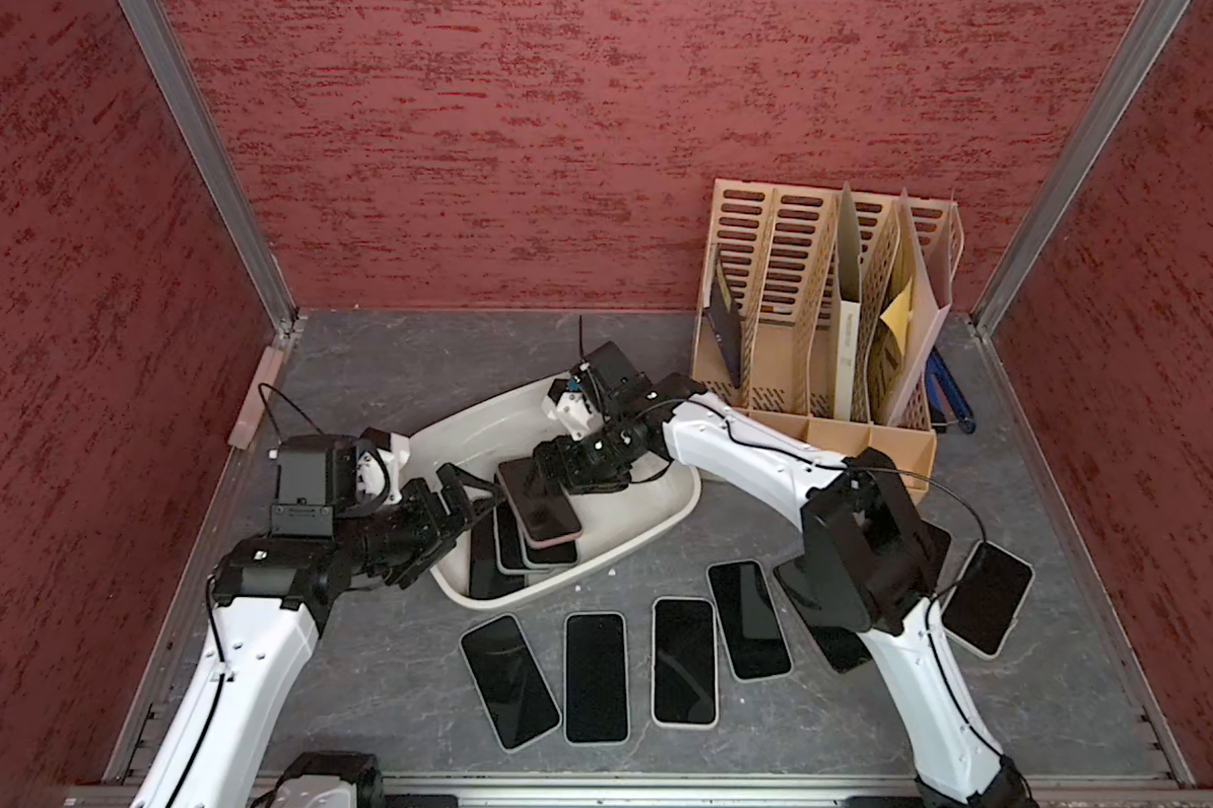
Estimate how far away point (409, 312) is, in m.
1.238
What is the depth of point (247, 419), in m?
1.072
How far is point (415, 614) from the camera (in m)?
0.907
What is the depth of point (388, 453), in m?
0.739
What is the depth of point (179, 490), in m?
0.985
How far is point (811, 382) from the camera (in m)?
1.027
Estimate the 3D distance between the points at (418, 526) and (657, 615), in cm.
35.1
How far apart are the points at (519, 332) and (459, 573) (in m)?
0.432
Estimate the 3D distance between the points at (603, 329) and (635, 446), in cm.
50.4
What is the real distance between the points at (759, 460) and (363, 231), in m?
0.781
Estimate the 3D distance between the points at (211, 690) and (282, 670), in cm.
4.5
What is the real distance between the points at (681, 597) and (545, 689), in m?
0.204
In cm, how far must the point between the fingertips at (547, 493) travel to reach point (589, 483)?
10.5
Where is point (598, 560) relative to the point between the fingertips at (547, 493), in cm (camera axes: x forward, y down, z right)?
-7.2, 6.9, 6.6
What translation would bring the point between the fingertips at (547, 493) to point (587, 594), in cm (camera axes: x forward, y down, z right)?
-1.8, 12.4, 5.1
